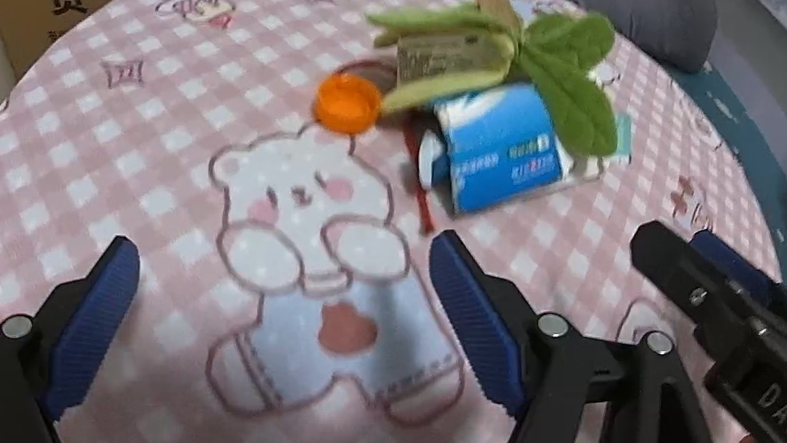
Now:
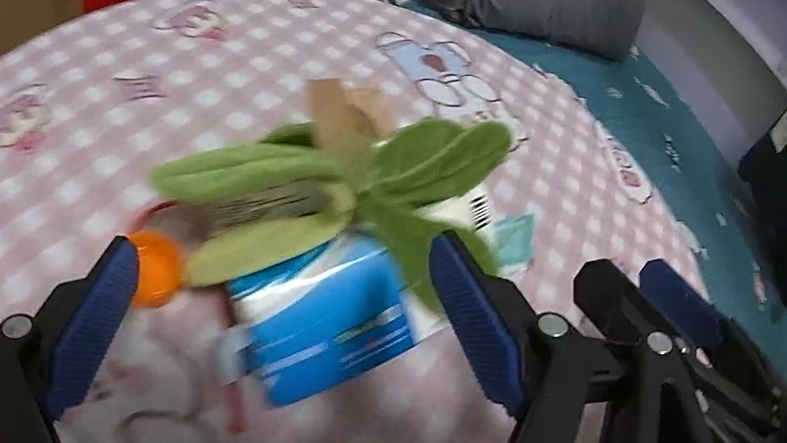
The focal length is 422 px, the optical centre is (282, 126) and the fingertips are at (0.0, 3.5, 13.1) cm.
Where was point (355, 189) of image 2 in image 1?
[516, 40]
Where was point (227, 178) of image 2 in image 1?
[431, 17]
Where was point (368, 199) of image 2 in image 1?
[523, 50]
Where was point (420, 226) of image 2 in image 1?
[561, 71]
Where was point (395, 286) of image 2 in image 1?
[547, 121]
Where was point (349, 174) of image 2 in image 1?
[511, 30]
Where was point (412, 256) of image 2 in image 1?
[556, 98]
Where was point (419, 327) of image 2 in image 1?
[563, 165]
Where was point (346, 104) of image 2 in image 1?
out of view
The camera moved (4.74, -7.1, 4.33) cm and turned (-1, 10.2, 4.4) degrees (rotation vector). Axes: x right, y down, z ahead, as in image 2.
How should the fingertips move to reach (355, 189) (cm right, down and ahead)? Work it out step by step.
Match in image 1: (516, 40)
Lens distortion: too large to triangulate
Depth ~ 14.2 cm
Right of the camera = (x - centre x) * depth / focal length = (355 - 282) * 14.2 / 422 = 2.5 cm
Down from the camera = (y - centre y) * depth / focal length = (189 - 126) * 14.2 / 422 = 2.1 cm
Offset = (right, down, depth) - fingertips = (2.5, 2.1, 14.2) - (0.0, 3.5, 13.1) = (2.5, -1.4, 1.1) cm
Is that point where the fingertips would close? maybe
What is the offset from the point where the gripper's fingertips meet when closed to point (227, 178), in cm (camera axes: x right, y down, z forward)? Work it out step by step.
Match in image 1: (431, 17)
Lens distortion: small
Corrected for the turn = (431, 17) rotated by (1, -10.2, -4.4) degrees = (343, 6)
Disparity in y = 6 - 178 = -172 px
Pixels from centre = 6 - 126 = -120 px
Depth = (focal length * move down - pixels from centre * move ahead) / disparity = (422 * (-7.1) - (-120) * 4.33) / (-172) = (-2996.2 - (-519.6)) / (-172) = -2476.6 / (-172) = 14.4 cm
Right of the camera = (x - centre x) * depth / focal length = (227 - 282) * 14.4 / 422 = -1.9 cm
Down from the camera = (y - centre y) * depth / focal length = (178 - 126) * 14.4 / 422 = 1.8 cm
Offset = (right, down, depth) - fingertips = (-1.9, 1.8, 14.4) - (0.0, 3.5, 13.1) = (-1.9, -1.7, 1.3) cm
Is that point where the fingertips would close? no
